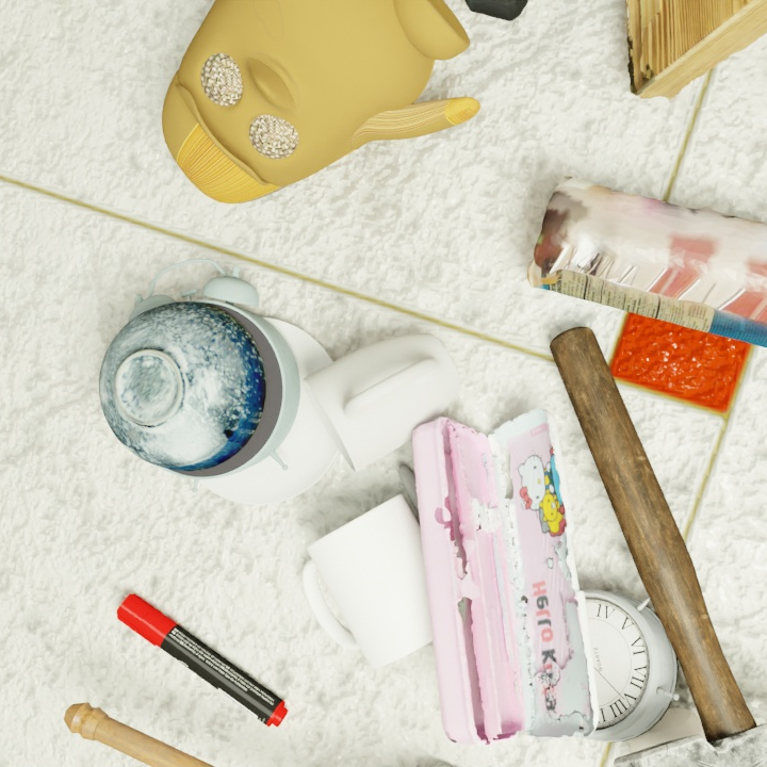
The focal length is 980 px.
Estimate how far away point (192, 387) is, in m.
0.60
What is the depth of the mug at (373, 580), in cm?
66.5
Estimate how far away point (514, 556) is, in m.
0.56
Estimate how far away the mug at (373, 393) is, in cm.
63.5
